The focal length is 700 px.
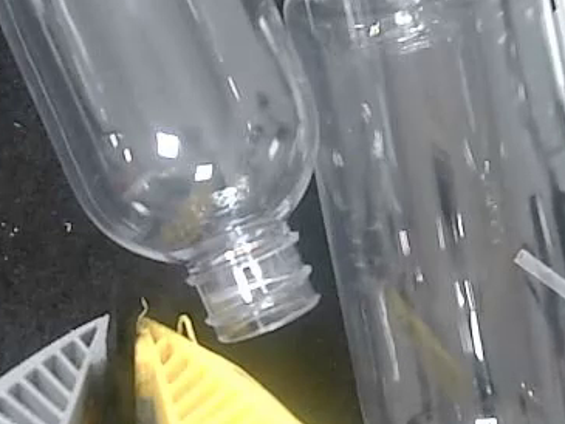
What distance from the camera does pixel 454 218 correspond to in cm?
12.1

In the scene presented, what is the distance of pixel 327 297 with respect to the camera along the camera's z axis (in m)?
0.144

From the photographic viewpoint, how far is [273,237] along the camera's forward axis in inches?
4.57

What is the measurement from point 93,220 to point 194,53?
0.035 meters

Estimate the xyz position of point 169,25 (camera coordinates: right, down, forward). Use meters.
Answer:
(-0.018, -0.031, 0.115)

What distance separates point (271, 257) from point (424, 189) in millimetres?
28

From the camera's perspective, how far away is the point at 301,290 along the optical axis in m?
0.118

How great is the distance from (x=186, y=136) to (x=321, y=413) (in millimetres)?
63

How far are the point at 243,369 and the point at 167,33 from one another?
6.5cm

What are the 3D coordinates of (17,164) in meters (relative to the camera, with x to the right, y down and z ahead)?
(-0.051, -0.009, 0.131)

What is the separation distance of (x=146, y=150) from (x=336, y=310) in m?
0.054

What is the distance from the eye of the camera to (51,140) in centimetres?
13.3

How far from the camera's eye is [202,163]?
0.114 m

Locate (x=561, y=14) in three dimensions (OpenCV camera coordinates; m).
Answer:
(0.055, -0.040, 0.154)

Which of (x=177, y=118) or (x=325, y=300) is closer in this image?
(x=177, y=118)

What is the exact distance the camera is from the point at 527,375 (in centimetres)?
11.9

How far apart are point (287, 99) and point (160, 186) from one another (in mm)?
26

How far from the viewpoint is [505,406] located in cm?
11.8

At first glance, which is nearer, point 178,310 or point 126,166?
point 126,166

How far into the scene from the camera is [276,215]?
11.7cm

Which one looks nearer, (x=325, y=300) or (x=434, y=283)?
(x=434, y=283)
